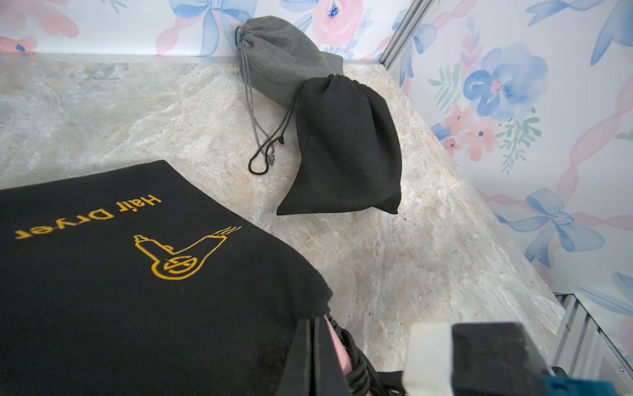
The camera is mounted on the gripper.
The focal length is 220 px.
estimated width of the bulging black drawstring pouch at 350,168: 14 cm
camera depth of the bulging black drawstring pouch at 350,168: 29 cm
